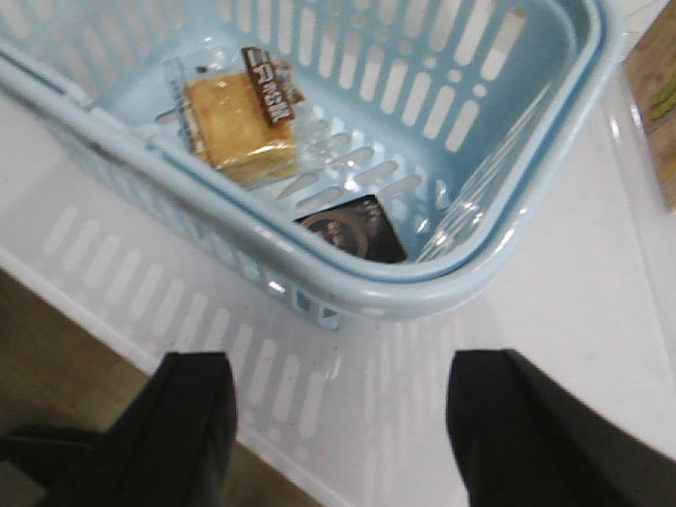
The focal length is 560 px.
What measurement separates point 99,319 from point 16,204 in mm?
108

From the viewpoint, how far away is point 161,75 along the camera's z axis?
1.464ft

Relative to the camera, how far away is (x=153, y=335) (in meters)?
0.37

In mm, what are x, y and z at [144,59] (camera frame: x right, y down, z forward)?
(-149, -149, 430)

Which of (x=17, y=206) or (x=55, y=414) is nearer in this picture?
(x=17, y=206)

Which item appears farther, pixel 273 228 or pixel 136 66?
pixel 136 66

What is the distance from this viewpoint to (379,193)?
427mm

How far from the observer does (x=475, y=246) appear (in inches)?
8.39

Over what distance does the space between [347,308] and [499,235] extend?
0.07m

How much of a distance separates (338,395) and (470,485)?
27.9 cm

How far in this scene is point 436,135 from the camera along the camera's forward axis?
42.1 cm

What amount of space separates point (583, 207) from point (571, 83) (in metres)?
0.22

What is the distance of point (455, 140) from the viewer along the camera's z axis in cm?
41.4

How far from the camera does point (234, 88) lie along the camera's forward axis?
387 millimetres

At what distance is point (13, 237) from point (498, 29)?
1.131 feet

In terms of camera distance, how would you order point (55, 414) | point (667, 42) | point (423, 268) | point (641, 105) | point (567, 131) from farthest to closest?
point (55, 414)
point (641, 105)
point (667, 42)
point (567, 131)
point (423, 268)

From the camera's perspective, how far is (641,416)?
0.39 meters

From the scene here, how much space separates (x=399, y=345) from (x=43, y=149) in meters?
0.30

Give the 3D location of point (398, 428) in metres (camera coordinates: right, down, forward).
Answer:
(0.039, 0.113, 0.367)

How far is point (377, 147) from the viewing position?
444 millimetres

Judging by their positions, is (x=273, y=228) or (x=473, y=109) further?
(x=473, y=109)

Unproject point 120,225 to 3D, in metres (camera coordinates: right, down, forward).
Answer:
(-0.156, -0.020, 0.400)

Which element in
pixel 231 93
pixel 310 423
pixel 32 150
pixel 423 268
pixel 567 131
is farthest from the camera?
pixel 32 150
